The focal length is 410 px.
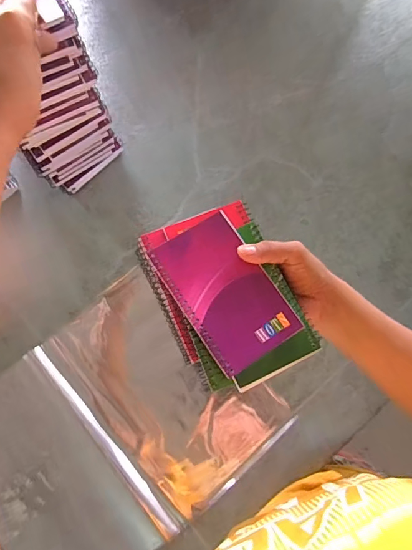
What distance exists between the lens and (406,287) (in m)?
0.503

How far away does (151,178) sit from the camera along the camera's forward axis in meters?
0.534

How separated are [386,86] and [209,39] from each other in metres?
0.257

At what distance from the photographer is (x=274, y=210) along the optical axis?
1.731ft

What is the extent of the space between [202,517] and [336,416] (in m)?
0.190

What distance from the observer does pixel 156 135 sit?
0.548 metres

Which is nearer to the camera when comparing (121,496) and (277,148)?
(121,496)

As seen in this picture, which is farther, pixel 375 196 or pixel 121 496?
pixel 375 196

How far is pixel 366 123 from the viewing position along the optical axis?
559 millimetres

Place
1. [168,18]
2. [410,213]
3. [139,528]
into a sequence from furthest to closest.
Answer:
[168,18]
[410,213]
[139,528]

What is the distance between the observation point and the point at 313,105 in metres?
0.561

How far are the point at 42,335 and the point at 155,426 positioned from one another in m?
0.172

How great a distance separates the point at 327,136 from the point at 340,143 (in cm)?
1.9

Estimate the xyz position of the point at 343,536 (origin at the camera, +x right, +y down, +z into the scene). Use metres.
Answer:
(0.088, 0.168, 0.257)

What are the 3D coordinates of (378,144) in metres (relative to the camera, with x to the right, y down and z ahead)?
(0.233, -0.176, 0.556)

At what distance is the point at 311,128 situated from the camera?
55.6 cm

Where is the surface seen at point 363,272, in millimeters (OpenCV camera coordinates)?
(199, -3, 513)

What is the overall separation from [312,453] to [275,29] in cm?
56.7

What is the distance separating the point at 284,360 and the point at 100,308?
0.253m

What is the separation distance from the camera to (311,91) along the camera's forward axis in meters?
0.565

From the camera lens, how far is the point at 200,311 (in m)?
0.351

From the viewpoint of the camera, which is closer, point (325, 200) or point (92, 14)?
point (325, 200)

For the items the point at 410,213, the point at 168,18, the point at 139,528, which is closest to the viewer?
the point at 139,528
